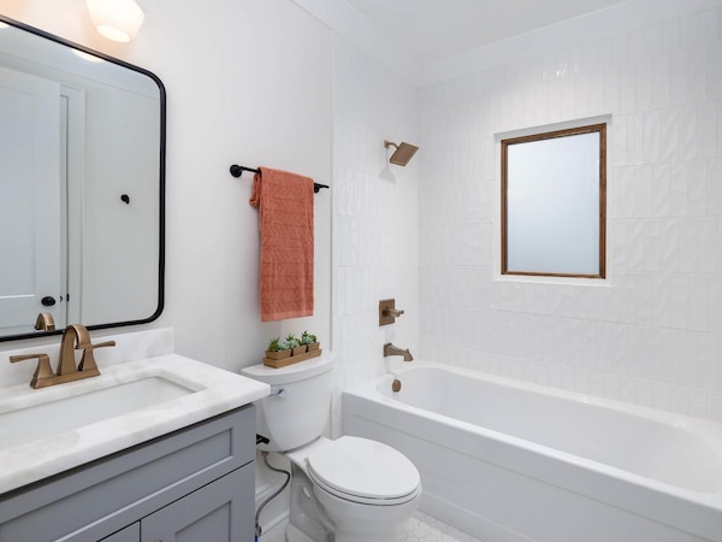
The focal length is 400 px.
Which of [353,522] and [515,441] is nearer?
[353,522]

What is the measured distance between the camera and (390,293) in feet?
8.76

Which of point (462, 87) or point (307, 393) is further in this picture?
point (462, 87)

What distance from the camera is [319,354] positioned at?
1899 millimetres

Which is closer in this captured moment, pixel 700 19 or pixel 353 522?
pixel 353 522

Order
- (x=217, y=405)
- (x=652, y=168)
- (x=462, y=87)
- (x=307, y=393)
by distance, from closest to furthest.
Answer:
(x=217, y=405), (x=307, y=393), (x=652, y=168), (x=462, y=87)

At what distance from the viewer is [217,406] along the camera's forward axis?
1018 millimetres

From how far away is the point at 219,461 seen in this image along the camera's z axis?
1.06m

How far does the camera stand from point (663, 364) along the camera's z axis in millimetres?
2051

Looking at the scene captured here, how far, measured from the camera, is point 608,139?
7.17 feet

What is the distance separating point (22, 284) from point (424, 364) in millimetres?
2253

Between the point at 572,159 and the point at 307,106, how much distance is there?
156 centimetres

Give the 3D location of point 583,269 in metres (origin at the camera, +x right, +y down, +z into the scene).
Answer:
(1.30, -0.01, 2.33)

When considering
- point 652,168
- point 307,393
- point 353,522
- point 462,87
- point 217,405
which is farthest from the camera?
point 462,87

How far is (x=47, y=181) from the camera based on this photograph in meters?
1.20

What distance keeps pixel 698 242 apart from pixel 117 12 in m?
2.57

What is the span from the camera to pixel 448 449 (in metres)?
1.92

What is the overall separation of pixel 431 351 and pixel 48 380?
7.35 feet

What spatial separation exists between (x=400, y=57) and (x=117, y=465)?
2664mm

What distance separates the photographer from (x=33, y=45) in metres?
1.17

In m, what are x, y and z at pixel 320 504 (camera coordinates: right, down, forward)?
(-0.16, 0.96, 1.69)

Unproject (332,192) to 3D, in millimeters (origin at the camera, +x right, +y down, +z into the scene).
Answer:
(-153, -434, 2216)

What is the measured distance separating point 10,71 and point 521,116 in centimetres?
239
